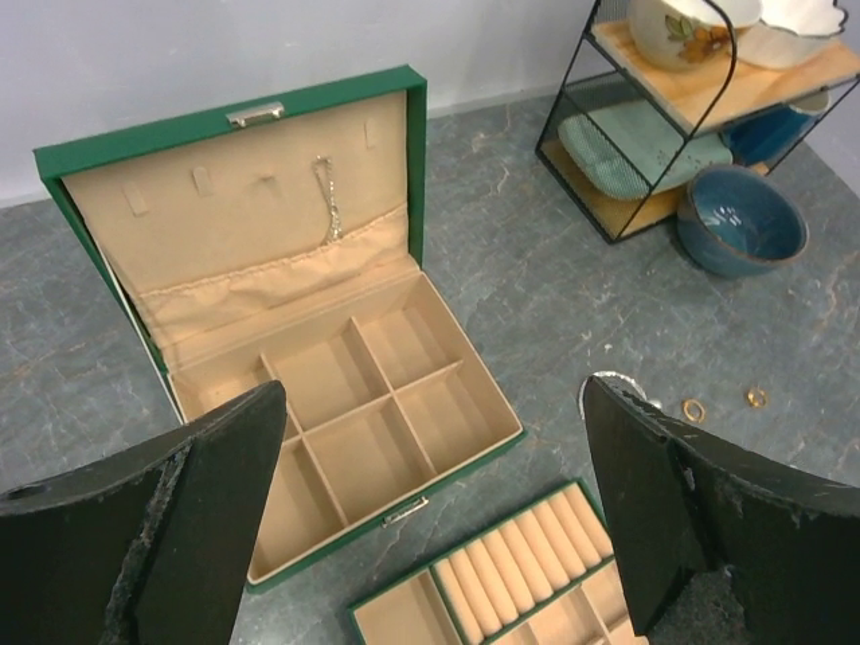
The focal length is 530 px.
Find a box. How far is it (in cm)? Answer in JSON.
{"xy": [251, 229], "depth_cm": 37.4}
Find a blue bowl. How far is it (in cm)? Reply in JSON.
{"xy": [742, 229], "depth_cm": 63.1}
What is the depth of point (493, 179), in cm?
62.4
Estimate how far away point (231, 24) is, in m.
0.479
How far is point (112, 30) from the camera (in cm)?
43.7
